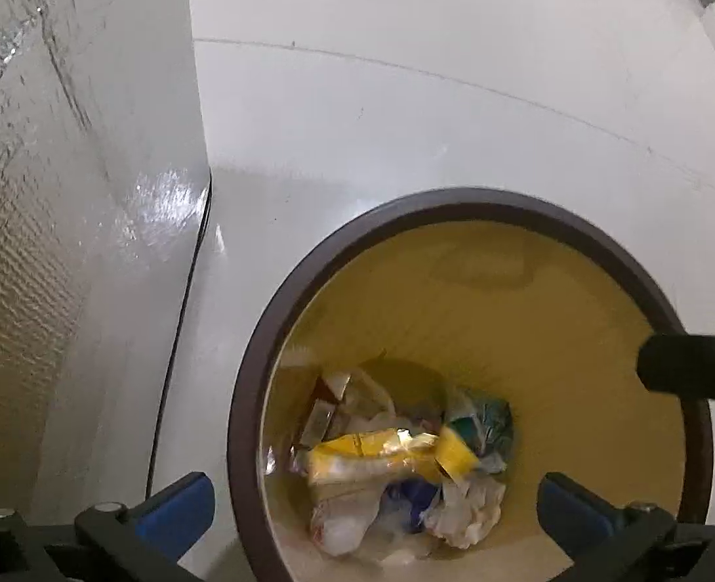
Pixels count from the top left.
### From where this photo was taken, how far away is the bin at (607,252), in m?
Estimated at 0.238 m.

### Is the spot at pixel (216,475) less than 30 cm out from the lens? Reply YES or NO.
NO.

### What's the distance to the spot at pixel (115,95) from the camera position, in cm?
It's 18.9 cm away.

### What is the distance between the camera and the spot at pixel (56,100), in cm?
It's 13.6 cm away.

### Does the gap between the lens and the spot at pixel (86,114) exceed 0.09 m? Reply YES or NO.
YES.

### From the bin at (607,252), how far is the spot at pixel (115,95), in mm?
Just about 253 mm.

